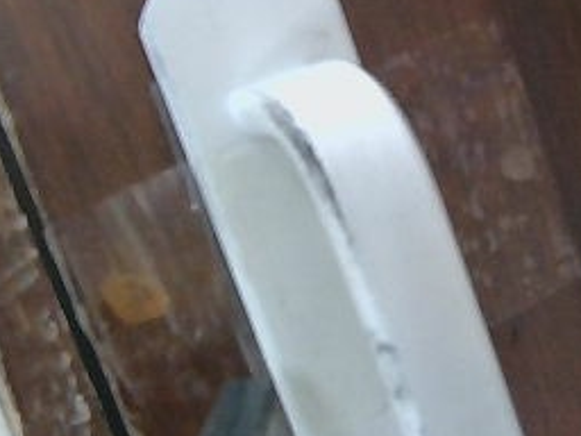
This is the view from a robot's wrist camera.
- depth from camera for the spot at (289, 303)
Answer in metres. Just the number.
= 0.158
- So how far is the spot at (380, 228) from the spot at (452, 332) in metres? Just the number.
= 0.017
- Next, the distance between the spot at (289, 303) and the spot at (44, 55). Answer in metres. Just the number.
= 0.049
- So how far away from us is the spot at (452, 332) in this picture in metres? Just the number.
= 0.134
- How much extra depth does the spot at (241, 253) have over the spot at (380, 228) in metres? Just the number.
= 0.027
